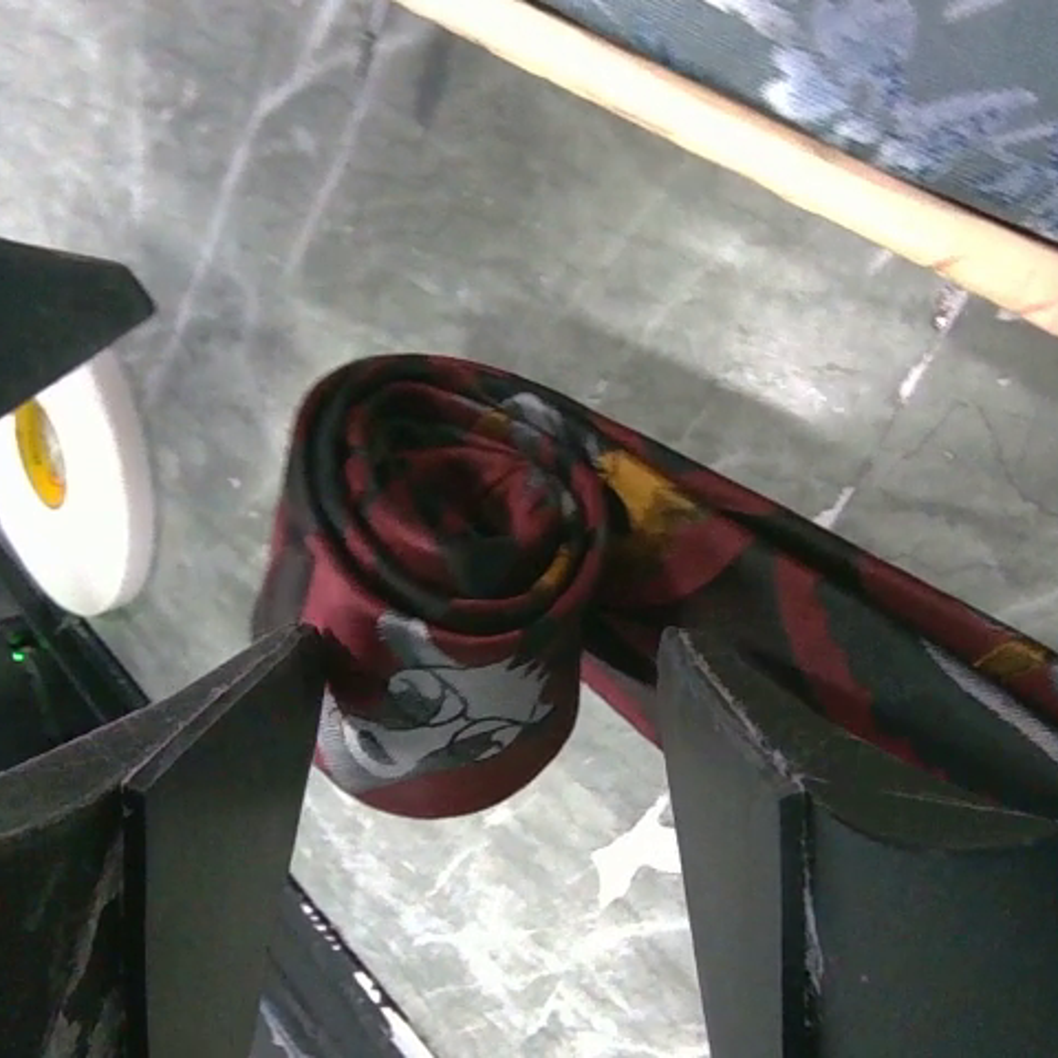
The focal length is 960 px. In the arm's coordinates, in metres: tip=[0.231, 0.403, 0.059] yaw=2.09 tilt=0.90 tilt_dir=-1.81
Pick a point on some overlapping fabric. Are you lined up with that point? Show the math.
Overlapping fabric: at (505, 538)
Spot straight below the gripper: (489, 644)
Error right in the image ≈ -0.001 m
Error up in the image ≈ 0.017 m
Image right, in the arm's axes = (cos(yaw), sin(yaw)) = (cos(2.09), sin(2.09)) = (-0.496, 0.868)
Image up, in the arm's axes = (-sin(yaw), cos(yaw)) = (-0.868, -0.496)
Move = error right × image right + error up × image up = -0.001 × (-0.496, 0.868) + 0.017 × (-0.868, -0.496) = (-0.014, -0.009) m
Goal = tip + move = (0.231, 0.403) + (-0.014, -0.009) = (0.217, 0.394) m
Length of the move = √((-0.014)² + (-0.009)²) = 0.017 m
Lined up (within 0.02 m)? 0.017 < 0.02, so yes
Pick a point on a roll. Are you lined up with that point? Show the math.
Roll: at (65, 512)
Spot straight below the gripper: (489, 644)
Error right in the image ≈ -0.241 m
Error up in the image ≈ -0.032 m (measured parallel to the ground, though from here the point appears above the landing spot)
Image right, in the arm's axes = (cos(yaw), sin(yaw)) = (cos(2.09), sin(2.09)) = (-0.496, 0.868)
Image up, in the arm's axes = (-sin(yaw), cos(yaw)) = (-0.868, -0.496)
Move = error right × image right + error up × image up = -0.241 × (-0.496, 0.868) + (-0.032) × (-0.868, -0.496) = (0.147, -0.193) m
Goal = tip + move = (0.231, 0.403) + (0.147, -0.193) = (0.378, 0.210) m
Length of the move = √(0.147² + (-0.193)²) = 0.243 m
Lined up (within 0.02 m)? 0.243 ≥ 0.02, so no
